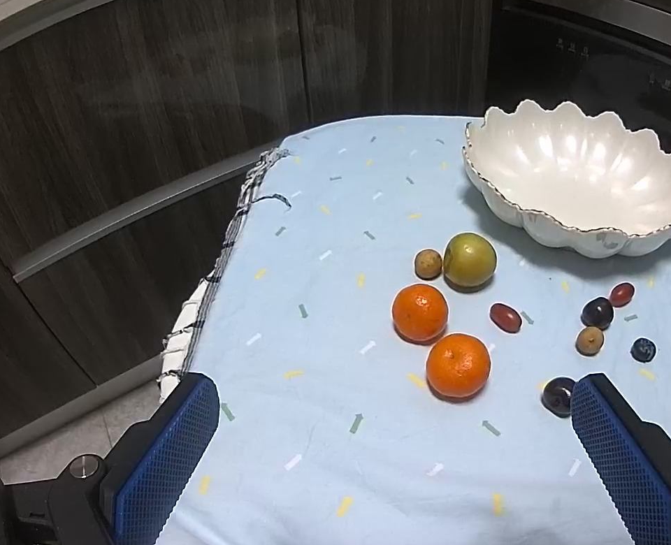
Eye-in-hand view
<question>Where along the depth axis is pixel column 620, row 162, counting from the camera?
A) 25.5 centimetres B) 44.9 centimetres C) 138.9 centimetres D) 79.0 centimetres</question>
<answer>B</answer>
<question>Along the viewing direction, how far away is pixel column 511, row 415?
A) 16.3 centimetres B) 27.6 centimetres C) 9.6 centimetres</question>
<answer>B</answer>
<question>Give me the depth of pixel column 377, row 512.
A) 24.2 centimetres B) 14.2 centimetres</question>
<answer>A</answer>
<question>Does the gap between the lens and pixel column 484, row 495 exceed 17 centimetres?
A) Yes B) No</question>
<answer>A</answer>
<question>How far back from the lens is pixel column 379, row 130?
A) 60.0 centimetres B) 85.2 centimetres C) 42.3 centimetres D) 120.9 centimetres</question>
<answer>A</answer>
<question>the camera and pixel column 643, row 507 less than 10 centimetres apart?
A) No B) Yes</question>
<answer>B</answer>
